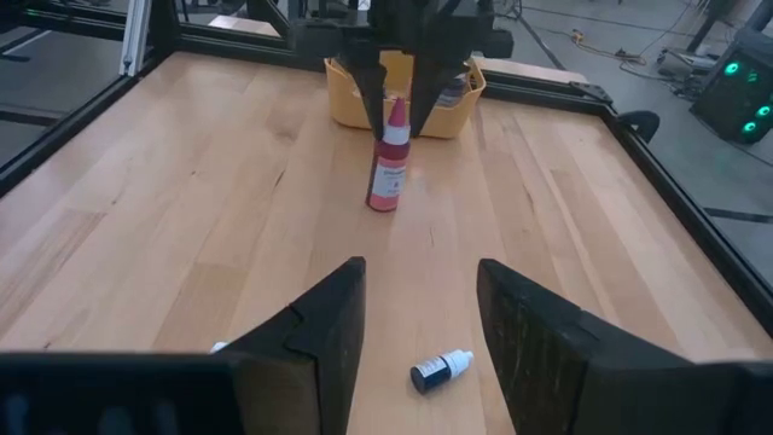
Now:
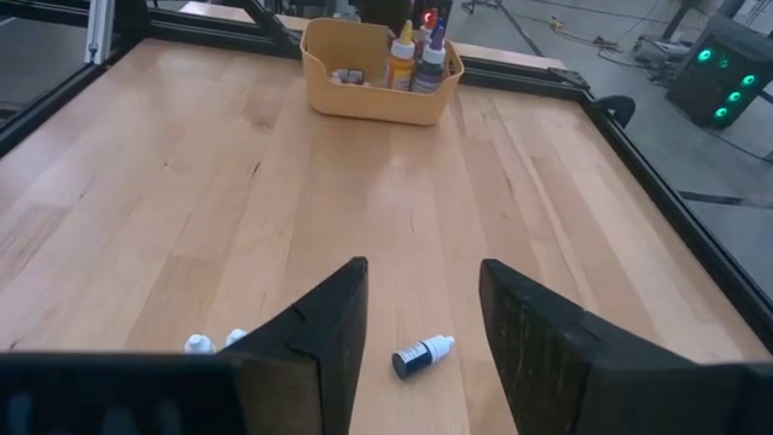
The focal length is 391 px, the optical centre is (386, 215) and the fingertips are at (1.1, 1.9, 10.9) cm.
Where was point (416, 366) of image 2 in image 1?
[434, 381]
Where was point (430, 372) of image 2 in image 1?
[449, 387]
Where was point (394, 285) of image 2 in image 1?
[413, 299]
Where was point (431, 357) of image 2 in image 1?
[450, 372]
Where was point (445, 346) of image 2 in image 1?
[464, 361]
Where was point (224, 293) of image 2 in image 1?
[246, 300]
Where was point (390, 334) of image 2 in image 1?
[409, 347]
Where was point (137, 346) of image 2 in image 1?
[159, 349]
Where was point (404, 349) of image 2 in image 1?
[422, 364]
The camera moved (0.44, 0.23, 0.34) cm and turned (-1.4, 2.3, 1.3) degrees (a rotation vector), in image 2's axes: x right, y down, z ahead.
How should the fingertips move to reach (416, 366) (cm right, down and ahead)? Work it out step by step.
Match in image 1: (434, 381)
Lens distortion: small
With the camera's turn undone = (434, 381) rotated by (1.4, -2.3, -1.3) degrees = (421, 368)
Disparity in x = 421 - 416 = 5 px, too small to triangulate
Estimated depth ~ 26.8 cm
Right of the camera = (x - centre x) * depth / focal length = (416 - 386) * 26.8 / 391 = 2.1 cm
Down from the camera = (y - centre y) * depth / focal length = (366 - 215) * 26.8 / 391 = 10.3 cm
Offset = (right, down, depth) - fingertips = (2.1, 10.3, 26.8) - (1.1, 1.9, 10.9) = (1.0, 8.4, 15.9) cm
Between the fingers? no
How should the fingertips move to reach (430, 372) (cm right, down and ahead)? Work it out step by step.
Match in image 1: (449, 387)
Lens distortion: small
With the camera's turn undone = (449, 387) rotated by (1.4, -2.3, -1.3) degrees = (436, 373)
Disparity in x = 436 - 430 = 6 px, too small to triangulate
Estimated depth ~ 28.0 cm
Right of the camera = (x - centre x) * depth / focal length = (430 - 386) * 28.0 / 391 = 3.2 cm
Down from the camera = (y - centre y) * depth / focal length = (372 - 215) * 28.0 / 391 = 11.2 cm
Offset = (right, down, depth) - fingertips = (3.2, 11.2, 28.0) - (1.1, 1.9, 10.9) = (2.1, 9.3, 17.1) cm
Between the fingers? no
